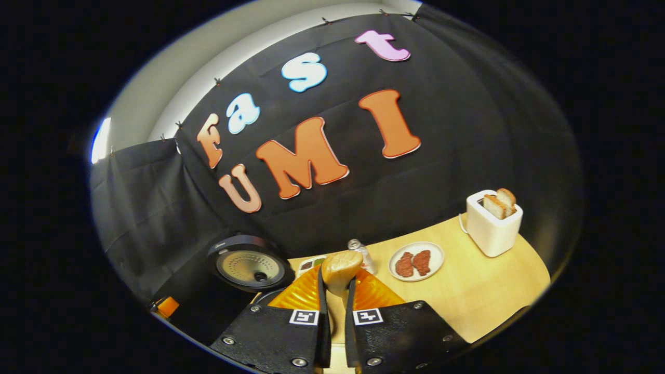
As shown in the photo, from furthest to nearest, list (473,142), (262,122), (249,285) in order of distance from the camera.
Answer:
1. (262,122)
2. (473,142)
3. (249,285)

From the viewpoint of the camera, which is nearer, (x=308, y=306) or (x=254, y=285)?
(x=308, y=306)

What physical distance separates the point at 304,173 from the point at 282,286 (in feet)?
1.667

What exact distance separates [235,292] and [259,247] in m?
0.944

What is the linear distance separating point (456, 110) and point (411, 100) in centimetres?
20.4

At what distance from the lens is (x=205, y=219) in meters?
0.831

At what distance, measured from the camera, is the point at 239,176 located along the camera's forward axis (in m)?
0.759

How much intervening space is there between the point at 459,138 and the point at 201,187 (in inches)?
53.53

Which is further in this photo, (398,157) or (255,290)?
(398,157)

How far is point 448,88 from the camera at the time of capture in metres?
0.435

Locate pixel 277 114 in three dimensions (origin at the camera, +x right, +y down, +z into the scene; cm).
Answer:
(-24.9, -37.9, 63.1)

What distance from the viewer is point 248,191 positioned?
78.2 centimetres

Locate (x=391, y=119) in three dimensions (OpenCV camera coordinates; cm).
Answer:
(21.7, -30.5, 55.1)

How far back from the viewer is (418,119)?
52.4 cm

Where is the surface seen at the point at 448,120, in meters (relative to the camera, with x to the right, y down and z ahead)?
(0.448, -0.313, 0.488)

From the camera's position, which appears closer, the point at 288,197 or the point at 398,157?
the point at 398,157

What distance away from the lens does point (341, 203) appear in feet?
2.336

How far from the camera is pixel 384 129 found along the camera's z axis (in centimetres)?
57.2

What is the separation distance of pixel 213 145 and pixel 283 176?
496mm

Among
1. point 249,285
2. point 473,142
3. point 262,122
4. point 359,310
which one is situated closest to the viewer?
point 359,310

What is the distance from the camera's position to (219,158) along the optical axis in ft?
2.424

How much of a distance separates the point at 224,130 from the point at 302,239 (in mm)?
776

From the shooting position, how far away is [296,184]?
2.390 feet
